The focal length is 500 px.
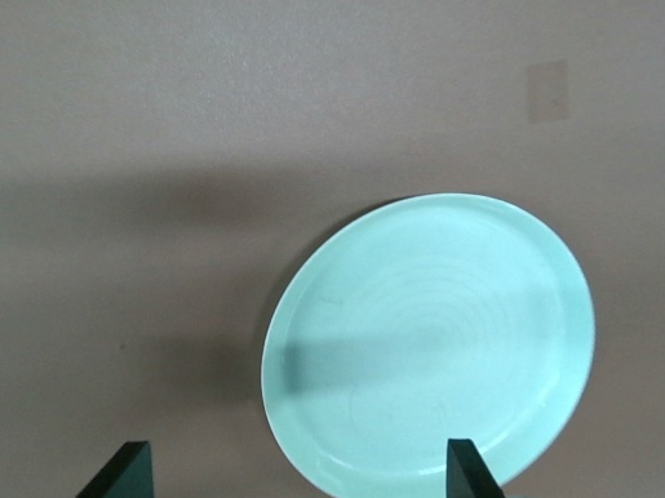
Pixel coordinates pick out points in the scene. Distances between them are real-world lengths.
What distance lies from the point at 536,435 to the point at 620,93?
20.3 centimetres

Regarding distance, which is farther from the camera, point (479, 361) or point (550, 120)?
point (479, 361)

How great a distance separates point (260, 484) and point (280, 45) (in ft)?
0.785

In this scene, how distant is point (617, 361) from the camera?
12.40 inches

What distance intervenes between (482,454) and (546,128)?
0.196 metres

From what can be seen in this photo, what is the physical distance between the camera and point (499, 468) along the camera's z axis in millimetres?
304

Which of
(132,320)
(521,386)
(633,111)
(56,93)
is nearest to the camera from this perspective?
(56,93)

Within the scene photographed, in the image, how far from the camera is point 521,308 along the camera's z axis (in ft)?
0.946

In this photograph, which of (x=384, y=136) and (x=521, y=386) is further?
(x=521, y=386)

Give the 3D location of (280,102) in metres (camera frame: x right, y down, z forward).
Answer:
(-0.024, -0.069, 0.237)

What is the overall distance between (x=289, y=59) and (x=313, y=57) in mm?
11

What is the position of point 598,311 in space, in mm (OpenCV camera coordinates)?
(162, 38, 302)

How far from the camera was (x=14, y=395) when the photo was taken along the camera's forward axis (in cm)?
24.8

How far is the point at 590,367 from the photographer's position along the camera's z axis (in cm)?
31.2

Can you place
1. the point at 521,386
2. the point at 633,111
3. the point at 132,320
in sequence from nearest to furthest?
1. the point at 132,320
2. the point at 633,111
3. the point at 521,386

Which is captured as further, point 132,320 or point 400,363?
point 400,363

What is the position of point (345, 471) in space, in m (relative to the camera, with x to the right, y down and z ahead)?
(0.008, 0.131, 0.290)

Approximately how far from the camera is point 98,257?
0.785 ft

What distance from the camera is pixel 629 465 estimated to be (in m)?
0.339

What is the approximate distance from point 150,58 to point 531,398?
280mm

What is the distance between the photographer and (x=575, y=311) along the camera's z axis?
290mm

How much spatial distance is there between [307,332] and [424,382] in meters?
0.078

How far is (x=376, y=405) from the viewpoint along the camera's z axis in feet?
0.939
